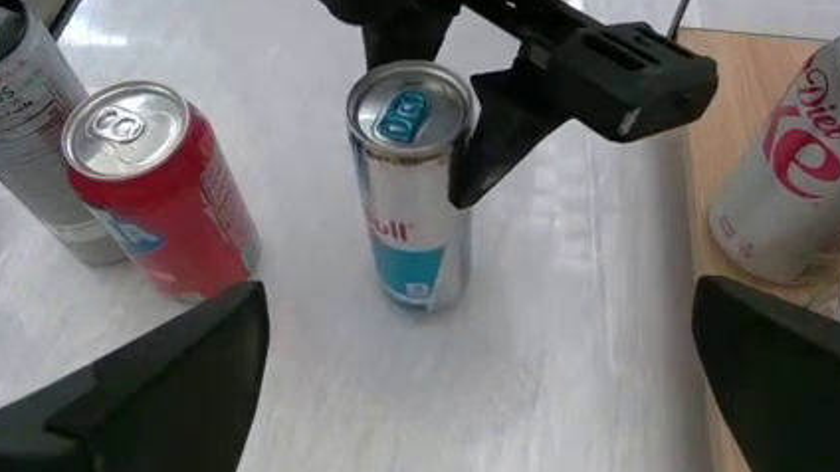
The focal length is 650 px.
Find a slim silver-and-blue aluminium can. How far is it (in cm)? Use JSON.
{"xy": [413, 221], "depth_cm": 27.0}
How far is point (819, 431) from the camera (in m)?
0.08
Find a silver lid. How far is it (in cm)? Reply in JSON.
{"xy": [127, 131], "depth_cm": 27.0}
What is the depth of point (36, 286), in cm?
36.9
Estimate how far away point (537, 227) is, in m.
0.39
